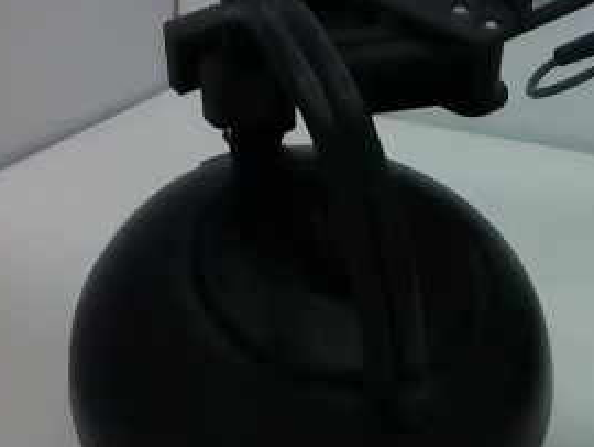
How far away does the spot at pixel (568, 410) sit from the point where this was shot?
51.0 cm
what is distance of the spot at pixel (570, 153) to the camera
82.8 cm
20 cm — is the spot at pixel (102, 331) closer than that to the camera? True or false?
false
